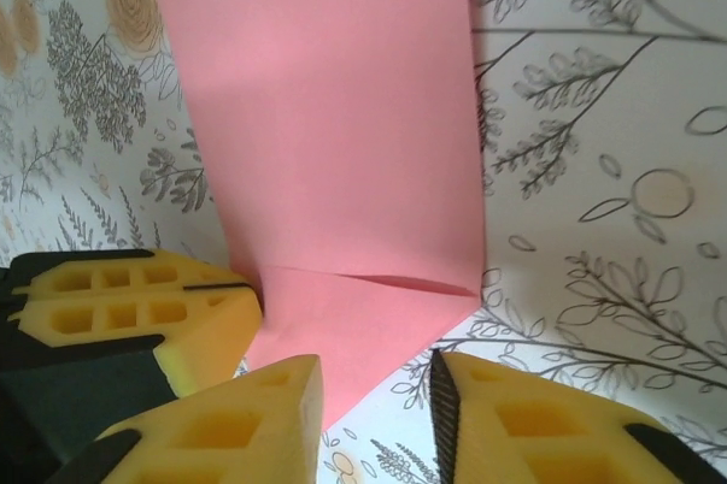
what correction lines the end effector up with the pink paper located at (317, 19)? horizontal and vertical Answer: Left by 1 cm, then up by 6 cm.
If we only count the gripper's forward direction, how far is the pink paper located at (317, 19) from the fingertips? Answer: About 5 cm.
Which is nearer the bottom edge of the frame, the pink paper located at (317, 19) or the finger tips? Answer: The finger tips.
